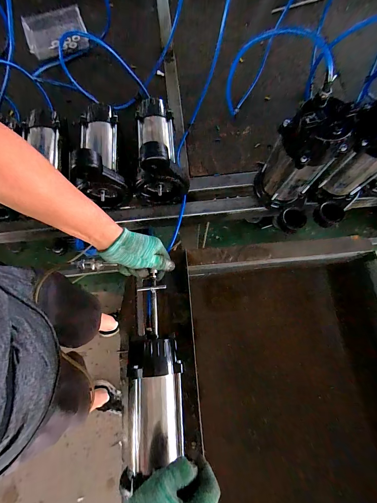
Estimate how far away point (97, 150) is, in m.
0.485
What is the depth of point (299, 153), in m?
0.438
